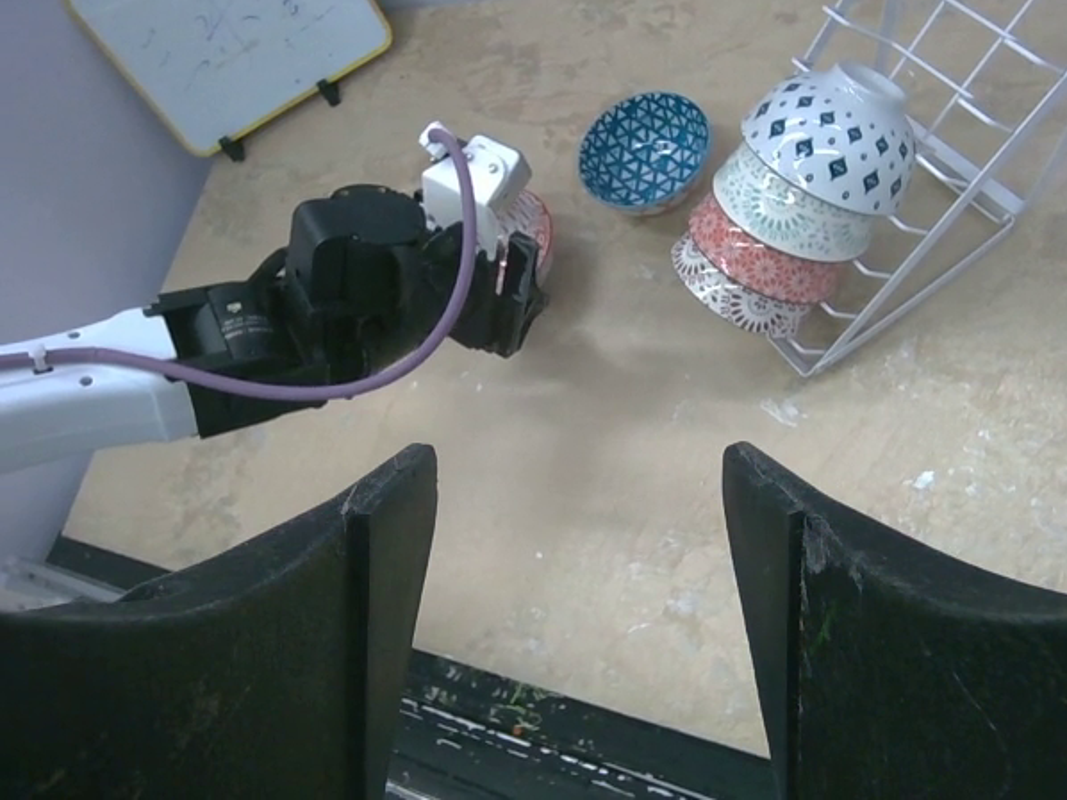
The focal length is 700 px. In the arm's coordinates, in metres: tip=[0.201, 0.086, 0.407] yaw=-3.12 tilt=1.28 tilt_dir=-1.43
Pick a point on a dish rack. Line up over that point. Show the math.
Dish rack: at (807, 361)
Going straight down, the gripper lands at: (779, 589)
Offset right in the image ≈ 0.038 m
Offset up in the image ≈ 0.169 m
Image right, in the arm's axes = (cos(yaw), sin(yaw)) = (cos(-3.12), sin(-3.12)) = (-1.000, -0.022)
Image up, in the arm's axes = (-sin(yaw), cos(yaw)) = (0.022, -1.000)
Move = offset right · image right + offset up · image up = 0.038 · (-1.000, -0.022) + 0.169 · (0.022, -1.000) = (-0.034, -0.170) m
Goal = tip + move = (0.201, 0.086) + (-0.034, -0.170) = (0.167, -0.084) m
Distance to move = √((-0.034)² + (-0.170)²) = 0.173 m
Lined up already (within 0.02 m)? 0.173 ≥ 0.02, so no
